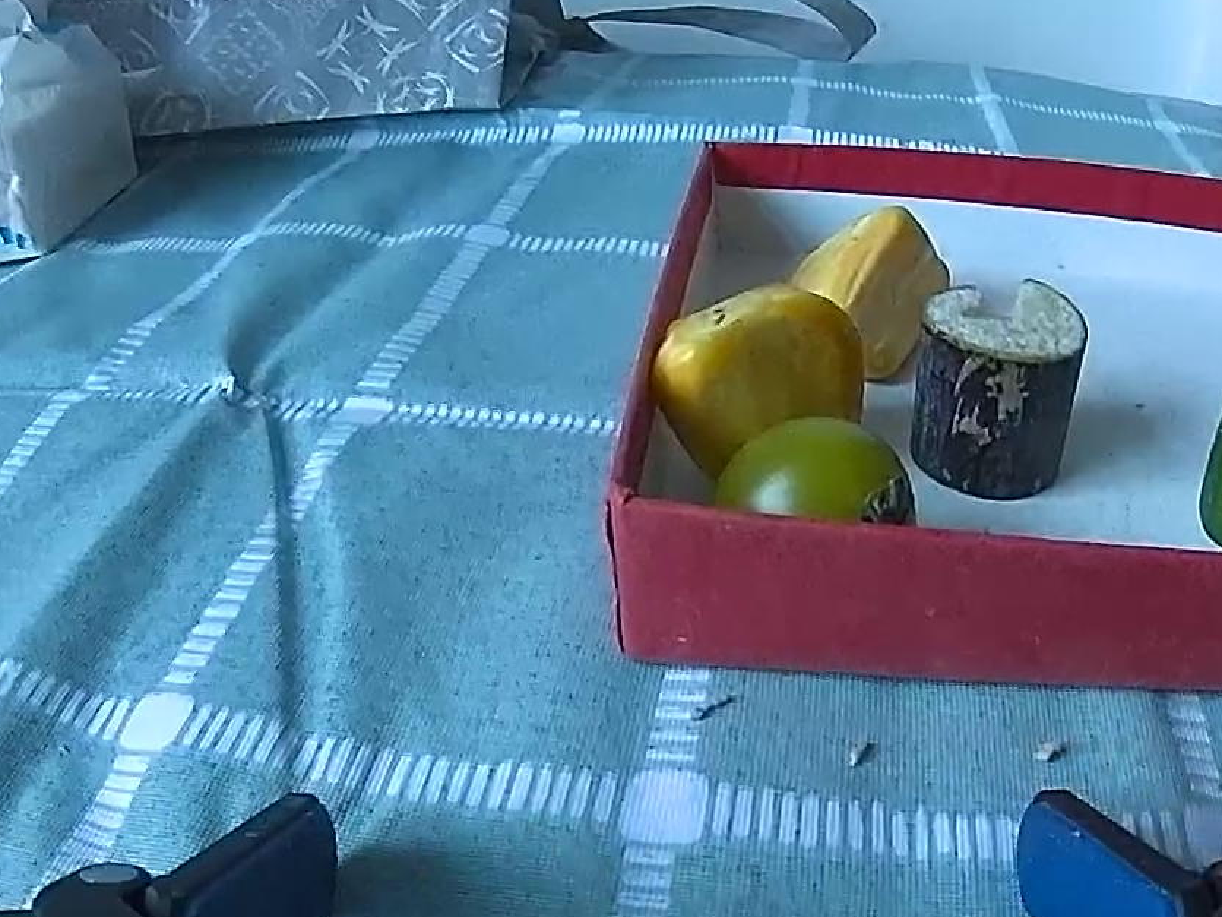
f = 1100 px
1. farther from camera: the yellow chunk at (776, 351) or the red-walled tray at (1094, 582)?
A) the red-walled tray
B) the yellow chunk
B
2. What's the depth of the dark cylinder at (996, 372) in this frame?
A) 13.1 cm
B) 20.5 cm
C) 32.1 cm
B
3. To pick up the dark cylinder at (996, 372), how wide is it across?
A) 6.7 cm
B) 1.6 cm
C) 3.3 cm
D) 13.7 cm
C
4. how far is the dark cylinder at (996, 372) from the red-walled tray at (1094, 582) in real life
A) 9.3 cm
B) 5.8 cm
B
